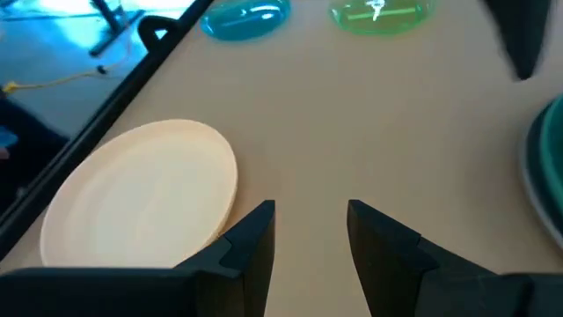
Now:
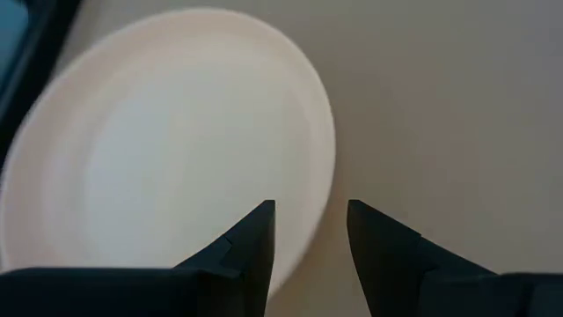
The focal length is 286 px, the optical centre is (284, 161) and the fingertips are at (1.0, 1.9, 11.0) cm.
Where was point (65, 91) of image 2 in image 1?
[88, 166]
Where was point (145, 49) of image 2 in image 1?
[141, 143]
